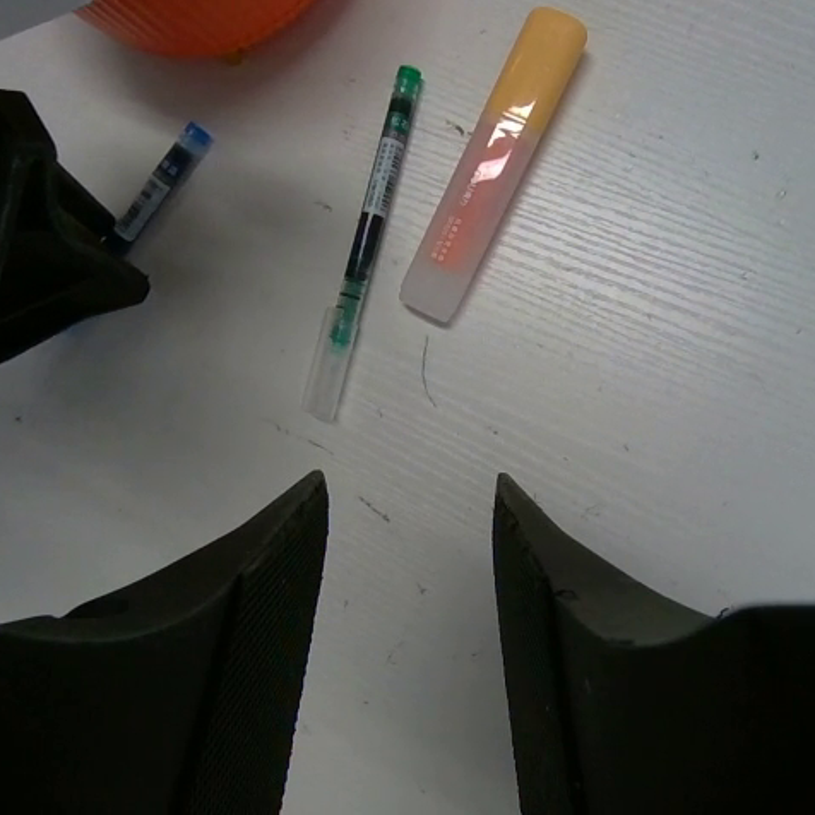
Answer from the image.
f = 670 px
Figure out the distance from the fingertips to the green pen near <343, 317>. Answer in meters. Something like 0.133 m.
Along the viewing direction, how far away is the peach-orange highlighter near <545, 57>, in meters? Looks like 0.238 m.
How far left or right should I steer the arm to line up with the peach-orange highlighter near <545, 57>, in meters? Estimate: 0.044 m to the right.
